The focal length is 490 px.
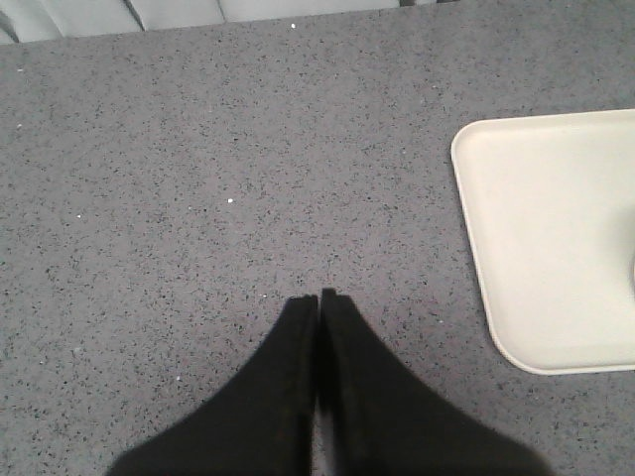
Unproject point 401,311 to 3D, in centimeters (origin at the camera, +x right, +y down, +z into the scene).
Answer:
(6.4, 7.4, 37.3)

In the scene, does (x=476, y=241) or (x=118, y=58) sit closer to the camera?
(x=476, y=241)

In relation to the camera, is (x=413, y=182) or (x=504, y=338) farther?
(x=413, y=182)

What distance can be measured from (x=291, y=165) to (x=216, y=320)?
0.154 m

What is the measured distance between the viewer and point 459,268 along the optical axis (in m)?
0.388

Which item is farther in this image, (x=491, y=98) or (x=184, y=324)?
(x=491, y=98)

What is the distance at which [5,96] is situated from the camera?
505mm

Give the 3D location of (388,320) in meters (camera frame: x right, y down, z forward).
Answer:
(0.053, 0.080, 0.371)

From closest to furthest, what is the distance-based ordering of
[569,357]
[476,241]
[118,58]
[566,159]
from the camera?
[569,357]
[476,241]
[566,159]
[118,58]

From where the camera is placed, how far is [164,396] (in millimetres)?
353

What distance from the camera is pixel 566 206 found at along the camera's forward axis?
1.333ft

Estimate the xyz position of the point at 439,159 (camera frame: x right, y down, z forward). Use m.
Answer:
(0.109, -0.051, 0.439)

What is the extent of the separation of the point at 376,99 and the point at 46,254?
0.328m

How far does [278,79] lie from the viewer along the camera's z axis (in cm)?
49.7

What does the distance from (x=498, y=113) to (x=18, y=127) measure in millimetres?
466

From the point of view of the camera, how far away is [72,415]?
35.1 cm

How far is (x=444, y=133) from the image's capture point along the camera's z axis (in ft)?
1.484

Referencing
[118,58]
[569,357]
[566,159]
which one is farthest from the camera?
[118,58]

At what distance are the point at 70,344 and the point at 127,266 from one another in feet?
0.233

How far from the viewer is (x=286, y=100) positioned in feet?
1.585

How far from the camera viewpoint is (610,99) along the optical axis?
1.505 feet

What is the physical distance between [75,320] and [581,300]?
1.273 ft
